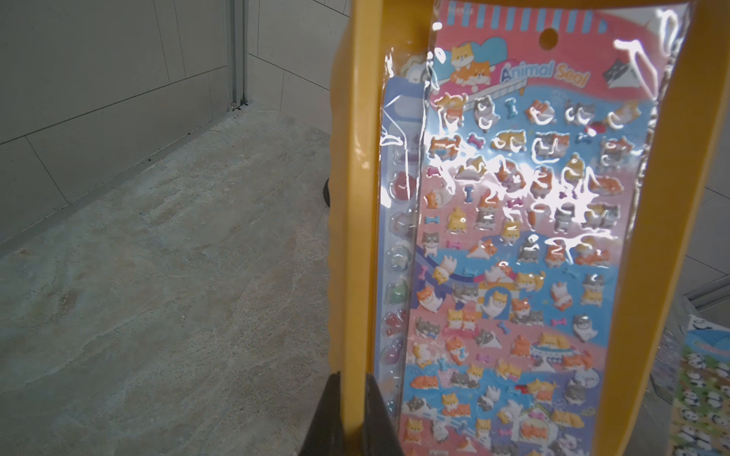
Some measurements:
Q: For this image, determine the depth of point 460,350. Reply in plain English.
A: Point 460,350 is at a depth of 5.3 in.
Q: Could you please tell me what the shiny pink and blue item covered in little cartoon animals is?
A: It is a sheet of animal stickers in clear plastic packaging.
Q: what's the real distance the blue sheet located at 396,244 to point 192,65
Reply in plain English.
A: The distance from the blue sheet located at 396,244 to point 192,65 is 19.9 in.
Q: What's the distance to the blue sheet located at 396,244 from the camera position? Reply in plain English.
A: From where the picture was taken, the blue sheet located at 396,244 is about 5.0 in away.
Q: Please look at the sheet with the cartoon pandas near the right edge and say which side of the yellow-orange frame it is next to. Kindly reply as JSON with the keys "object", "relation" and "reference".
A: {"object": "panda sheet", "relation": "next to, on the right side of", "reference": "yellow-orange frame"}
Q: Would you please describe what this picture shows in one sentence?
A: A yellow-orange frame surrounds colourful packaged sticker sheets in front of a grey, marble-patterned surface and tiled walls, with dark gripper tips at the bottom edge.
Q: Point 56,93 is how far from the camera? Reply in plain English.
A: The depth of point 56,93 is 11.0 in.
